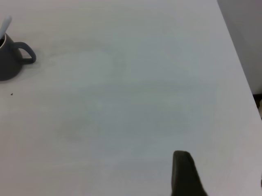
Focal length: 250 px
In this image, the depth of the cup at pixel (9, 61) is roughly 53.7 cm.
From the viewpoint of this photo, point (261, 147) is 49.3 cm away.
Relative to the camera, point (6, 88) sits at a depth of 55.4 cm.
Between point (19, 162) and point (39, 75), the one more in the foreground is point (19, 162).
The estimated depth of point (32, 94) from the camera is 54.5 cm.
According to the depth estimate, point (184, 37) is 63.4 cm from the camera.
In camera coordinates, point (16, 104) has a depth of 53.3 cm.
